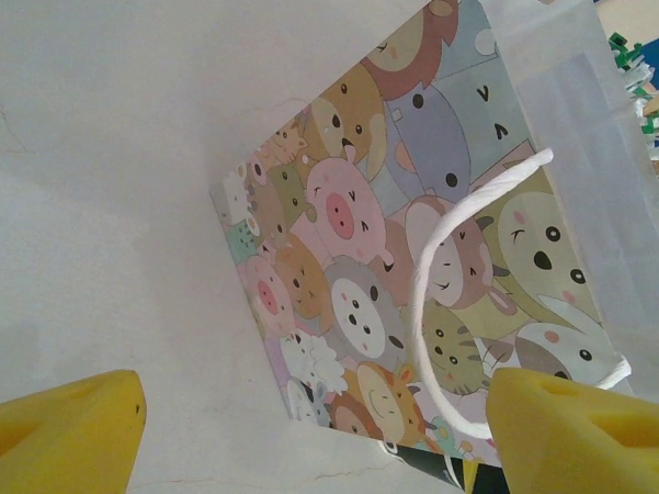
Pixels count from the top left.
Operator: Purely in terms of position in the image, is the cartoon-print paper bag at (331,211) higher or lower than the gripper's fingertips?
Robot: higher
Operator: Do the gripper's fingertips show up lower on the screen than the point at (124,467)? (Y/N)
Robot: N
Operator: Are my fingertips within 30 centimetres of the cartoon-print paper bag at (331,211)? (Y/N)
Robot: Y
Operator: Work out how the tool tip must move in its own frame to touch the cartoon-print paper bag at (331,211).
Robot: 1.1 centimetres to the right / 2.8 centimetres down / 16.5 centimetres forward
